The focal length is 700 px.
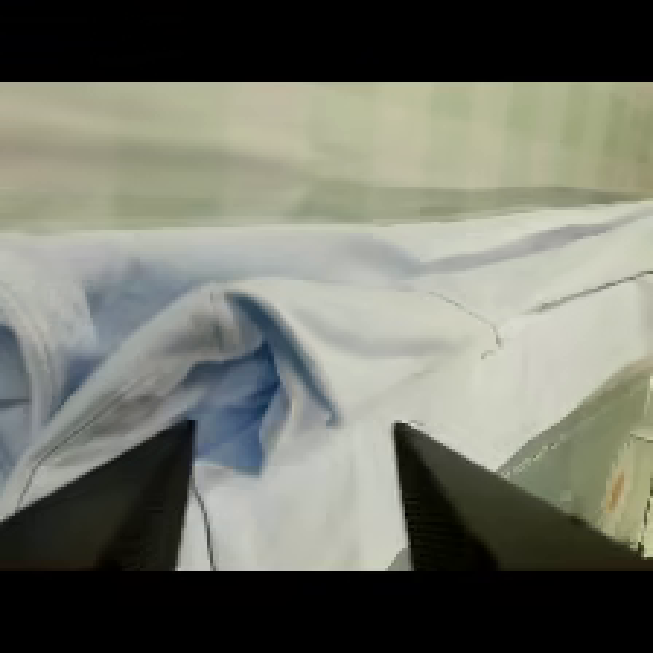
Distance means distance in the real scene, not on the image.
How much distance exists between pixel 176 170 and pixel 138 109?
20 millimetres

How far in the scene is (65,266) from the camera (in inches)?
7.01

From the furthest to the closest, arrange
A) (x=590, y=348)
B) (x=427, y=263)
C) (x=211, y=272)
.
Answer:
(x=590, y=348) > (x=427, y=263) > (x=211, y=272)

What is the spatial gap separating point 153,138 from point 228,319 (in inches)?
2.33

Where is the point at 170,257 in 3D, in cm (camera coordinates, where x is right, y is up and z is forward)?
(-3.9, 2.3, 20.3)

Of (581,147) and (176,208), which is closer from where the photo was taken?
(176,208)

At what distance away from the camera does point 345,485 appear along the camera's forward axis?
0.299 meters

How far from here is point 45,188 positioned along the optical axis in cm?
16.9

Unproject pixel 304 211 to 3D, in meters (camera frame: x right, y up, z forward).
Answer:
(0.000, 0.044, 0.243)

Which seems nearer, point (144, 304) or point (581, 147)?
point (144, 304)

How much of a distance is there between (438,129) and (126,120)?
15.9 cm

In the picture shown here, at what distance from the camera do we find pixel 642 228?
0.543 meters

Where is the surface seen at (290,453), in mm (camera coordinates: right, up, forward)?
(-5, -43, 263)

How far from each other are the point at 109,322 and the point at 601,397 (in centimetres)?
50.6

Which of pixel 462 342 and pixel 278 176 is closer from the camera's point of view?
pixel 278 176

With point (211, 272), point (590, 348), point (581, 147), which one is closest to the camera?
point (211, 272)

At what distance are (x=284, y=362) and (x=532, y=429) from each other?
0.265 m

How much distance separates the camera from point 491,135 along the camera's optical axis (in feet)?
1.099

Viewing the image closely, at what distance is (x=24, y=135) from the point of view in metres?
0.163

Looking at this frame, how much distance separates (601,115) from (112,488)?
441 millimetres

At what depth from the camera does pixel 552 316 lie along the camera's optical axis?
1.443ft

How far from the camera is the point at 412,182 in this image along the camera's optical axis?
11.47 inches

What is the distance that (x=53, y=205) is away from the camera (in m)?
0.172
